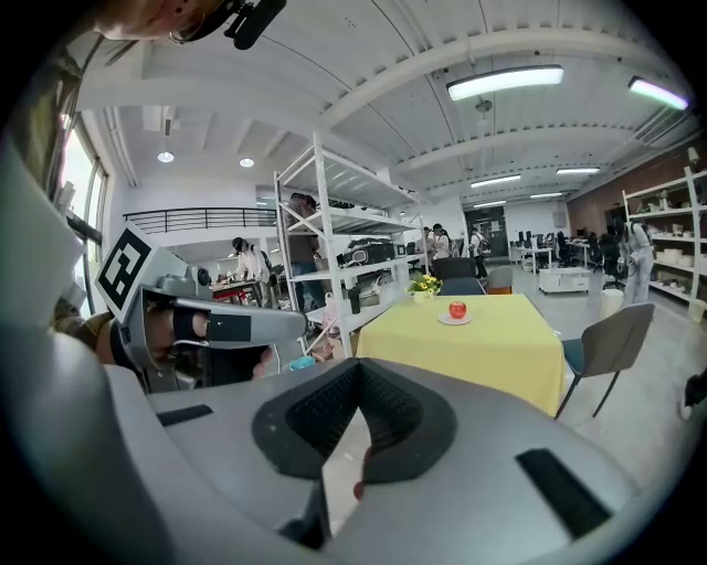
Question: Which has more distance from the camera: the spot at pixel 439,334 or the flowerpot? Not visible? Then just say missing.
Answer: the flowerpot

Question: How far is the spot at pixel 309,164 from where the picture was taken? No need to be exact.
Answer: 112 cm

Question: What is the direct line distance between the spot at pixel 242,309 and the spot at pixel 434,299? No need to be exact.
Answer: 113 cm

